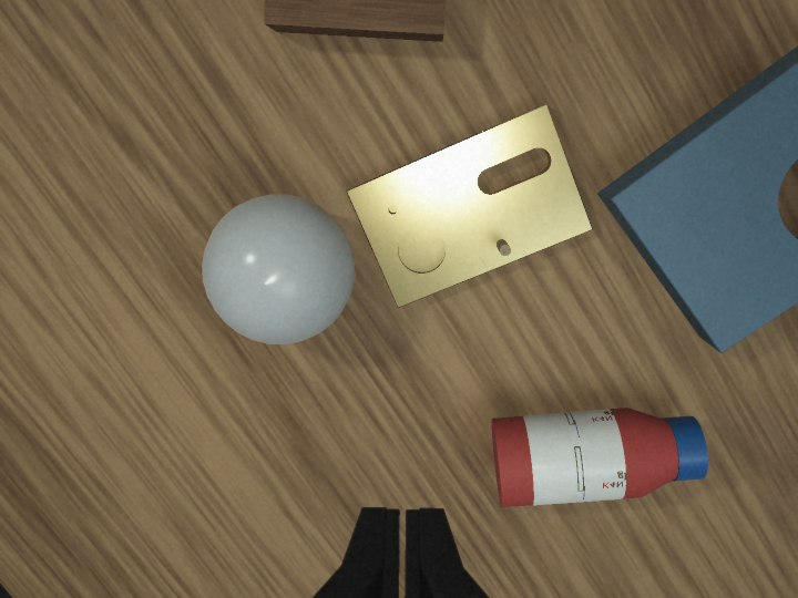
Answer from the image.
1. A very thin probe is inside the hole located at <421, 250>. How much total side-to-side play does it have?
about 23mm
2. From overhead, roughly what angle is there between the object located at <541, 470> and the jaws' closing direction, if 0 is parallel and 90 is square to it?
about 7°
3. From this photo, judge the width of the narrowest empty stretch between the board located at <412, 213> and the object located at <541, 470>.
about 68mm
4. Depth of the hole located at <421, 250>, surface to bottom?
about 3mm
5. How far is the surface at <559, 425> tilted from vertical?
about 18°
